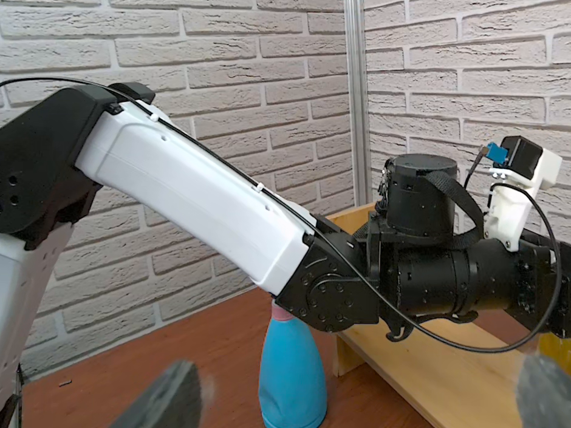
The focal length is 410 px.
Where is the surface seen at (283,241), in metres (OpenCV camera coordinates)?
(0.001, 0.018, 0.336)

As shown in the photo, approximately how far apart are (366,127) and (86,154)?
795 millimetres

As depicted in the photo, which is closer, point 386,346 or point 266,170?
point 386,346

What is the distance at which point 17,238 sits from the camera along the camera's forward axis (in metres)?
0.366

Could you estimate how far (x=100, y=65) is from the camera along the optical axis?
0.755 m

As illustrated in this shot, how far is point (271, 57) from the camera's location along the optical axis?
2.949ft

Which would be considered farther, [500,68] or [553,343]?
[500,68]

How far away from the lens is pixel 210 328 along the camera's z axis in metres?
0.788

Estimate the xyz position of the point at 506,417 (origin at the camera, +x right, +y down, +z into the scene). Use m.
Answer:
(0.228, 0.193, 0.415)

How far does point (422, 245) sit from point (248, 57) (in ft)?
2.183

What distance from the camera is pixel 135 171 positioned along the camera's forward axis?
0.335m

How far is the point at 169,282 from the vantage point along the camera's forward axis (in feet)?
2.904

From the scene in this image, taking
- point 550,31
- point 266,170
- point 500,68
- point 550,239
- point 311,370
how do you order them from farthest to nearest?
point 266,170 > point 500,68 > point 550,31 > point 311,370 > point 550,239

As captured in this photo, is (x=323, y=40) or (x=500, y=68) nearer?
(x=500, y=68)

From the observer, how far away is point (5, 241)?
369mm

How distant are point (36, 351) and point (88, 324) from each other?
3.02 inches

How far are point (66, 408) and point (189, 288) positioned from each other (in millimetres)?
284

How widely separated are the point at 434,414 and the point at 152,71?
2.283ft

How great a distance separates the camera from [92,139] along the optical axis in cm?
32.9

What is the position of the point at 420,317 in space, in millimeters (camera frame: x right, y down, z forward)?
(117, 81, 350)

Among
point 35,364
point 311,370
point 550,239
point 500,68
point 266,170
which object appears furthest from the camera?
point 266,170

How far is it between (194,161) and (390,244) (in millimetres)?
167

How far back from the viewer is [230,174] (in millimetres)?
340
